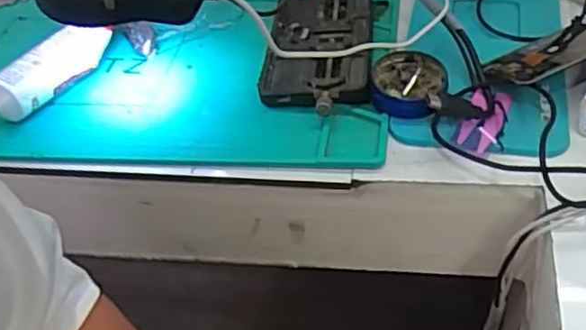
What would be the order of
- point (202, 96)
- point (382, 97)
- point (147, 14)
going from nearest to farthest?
point (147, 14)
point (382, 97)
point (202, 96)

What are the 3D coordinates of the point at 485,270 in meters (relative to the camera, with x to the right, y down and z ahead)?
(0.156, 0.086, 0.533)

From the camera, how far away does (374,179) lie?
1.547 ft

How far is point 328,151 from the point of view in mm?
489

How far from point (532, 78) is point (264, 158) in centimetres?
20.9

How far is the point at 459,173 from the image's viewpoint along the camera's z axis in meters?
0.462

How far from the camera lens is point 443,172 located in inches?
18.34

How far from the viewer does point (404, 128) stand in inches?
19.43

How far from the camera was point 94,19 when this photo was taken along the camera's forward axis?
0.456 m

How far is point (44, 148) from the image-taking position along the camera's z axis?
1.746 ft

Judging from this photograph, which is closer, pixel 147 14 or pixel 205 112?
pixel 147 14

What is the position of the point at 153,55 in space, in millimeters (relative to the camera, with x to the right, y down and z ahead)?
(-117, -95, 591)

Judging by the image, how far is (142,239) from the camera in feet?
1.892

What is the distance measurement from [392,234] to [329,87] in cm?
12.3

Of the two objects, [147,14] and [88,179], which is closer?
[147,14]

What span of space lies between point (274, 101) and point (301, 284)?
2.659 feet

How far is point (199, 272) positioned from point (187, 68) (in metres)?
0.823

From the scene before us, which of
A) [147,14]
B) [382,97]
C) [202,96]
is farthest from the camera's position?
[202,96]

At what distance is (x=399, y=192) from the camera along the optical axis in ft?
1.561

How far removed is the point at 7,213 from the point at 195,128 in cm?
20.1

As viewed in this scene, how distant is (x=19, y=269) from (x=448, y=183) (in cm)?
26.6

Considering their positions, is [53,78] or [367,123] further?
[53,78]

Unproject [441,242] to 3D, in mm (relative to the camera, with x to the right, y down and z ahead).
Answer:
(116, 60, 517)
